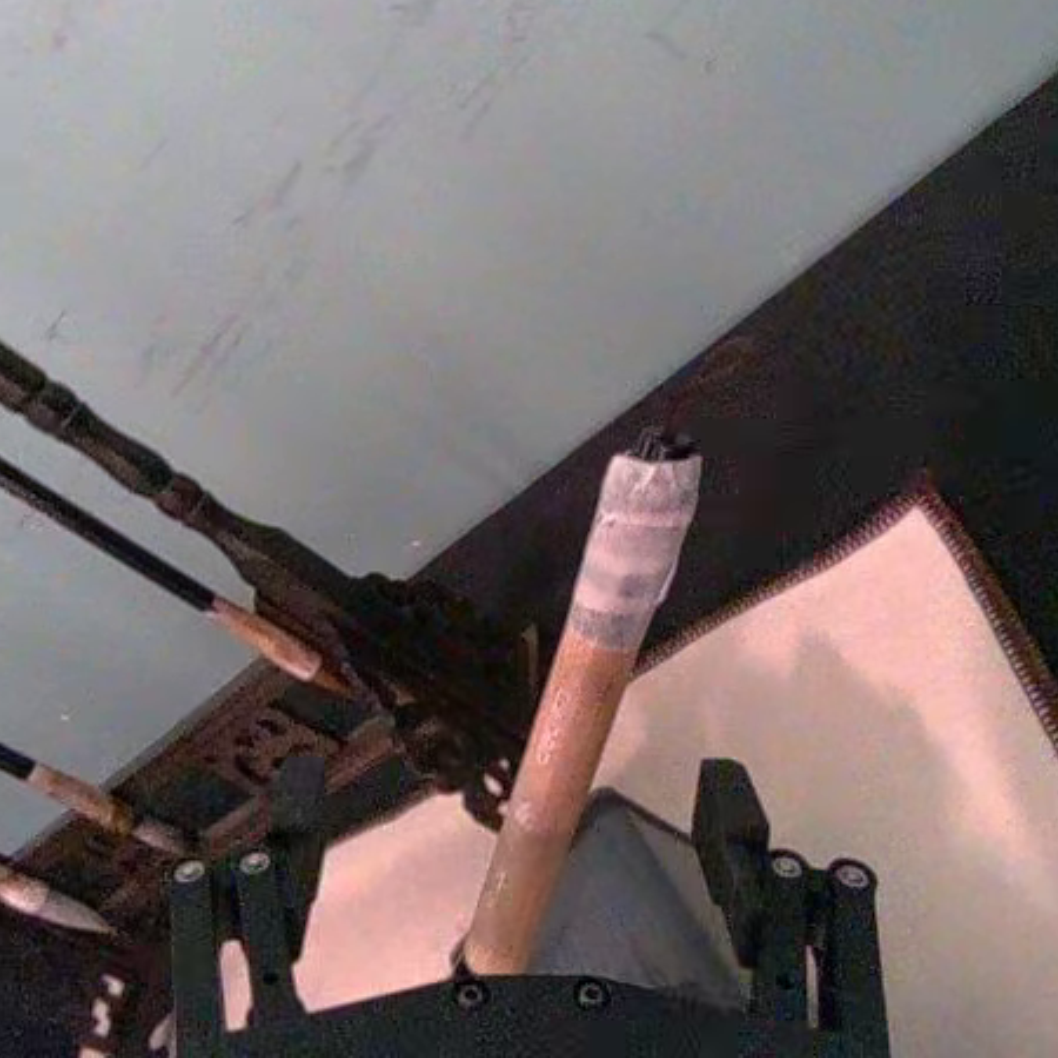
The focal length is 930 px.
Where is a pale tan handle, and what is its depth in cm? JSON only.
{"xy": [553, 755], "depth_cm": 16.2}
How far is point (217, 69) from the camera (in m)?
0.350
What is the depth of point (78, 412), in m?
0.241
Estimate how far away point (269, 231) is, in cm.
39.0
